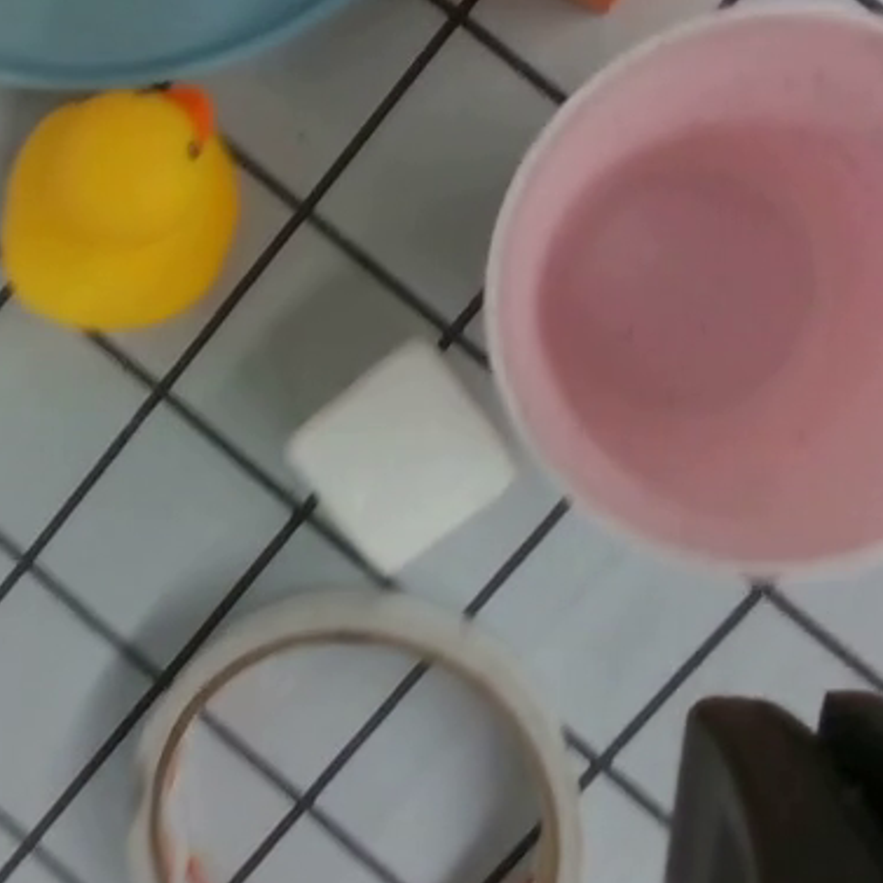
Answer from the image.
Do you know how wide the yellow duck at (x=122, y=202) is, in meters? around 0.047 m
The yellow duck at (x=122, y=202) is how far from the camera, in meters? around 0.263 m
